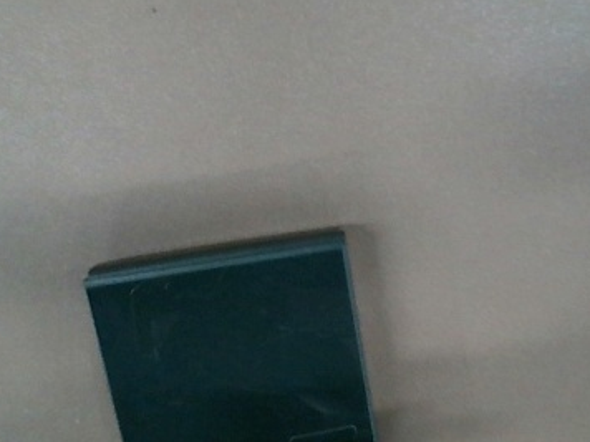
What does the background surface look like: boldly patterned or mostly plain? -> The surface is mostly plain, with a faint grainy look.
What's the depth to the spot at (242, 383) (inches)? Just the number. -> 6.6
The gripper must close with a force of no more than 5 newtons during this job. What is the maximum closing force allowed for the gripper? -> The gripper may close with a force of at most 5 newtons.
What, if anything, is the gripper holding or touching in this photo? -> No gripper can be seen in the photo, and nothing is seen being held.
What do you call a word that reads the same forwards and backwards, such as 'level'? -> A word that reads the same in both directions is called a palindrome.
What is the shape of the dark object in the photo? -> Flat with straight edges, apparently rectangular
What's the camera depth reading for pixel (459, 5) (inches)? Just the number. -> 6.5
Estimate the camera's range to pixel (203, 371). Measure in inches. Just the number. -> 6.6
